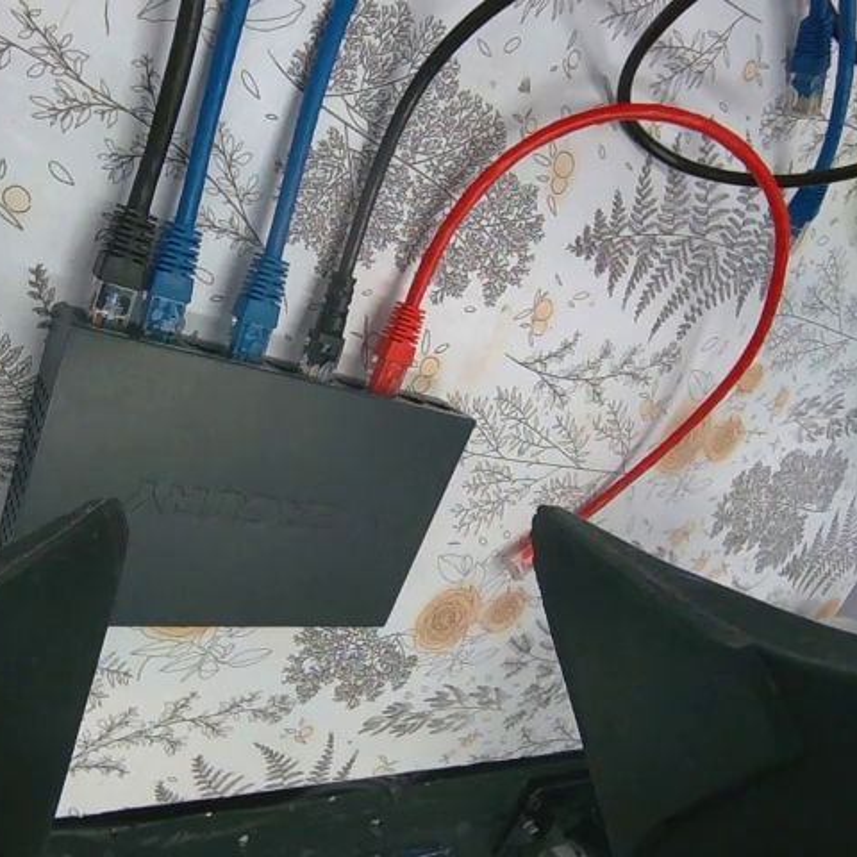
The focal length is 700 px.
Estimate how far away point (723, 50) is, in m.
0.290
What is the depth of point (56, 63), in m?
0.185
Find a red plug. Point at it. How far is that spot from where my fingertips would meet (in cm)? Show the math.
Where the fingertips would meet: pixel (325, 520), depth ≈ 14.9 cm
Red plug: pixel (395, 352), depth ≈ 25.6 cm
Forward = object depth − fingertip depth = 25.6 − 14.9 = 10.7 cm
Right of the fingertips ≈ 2.4 cm
Down from the fingertips ≈ -4.8 cm
Total distance = √(forward² + right² + down²) = √(10.7² + 2.4² + (-4.8)²) = 12.0 cm
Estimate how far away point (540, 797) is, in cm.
49.2
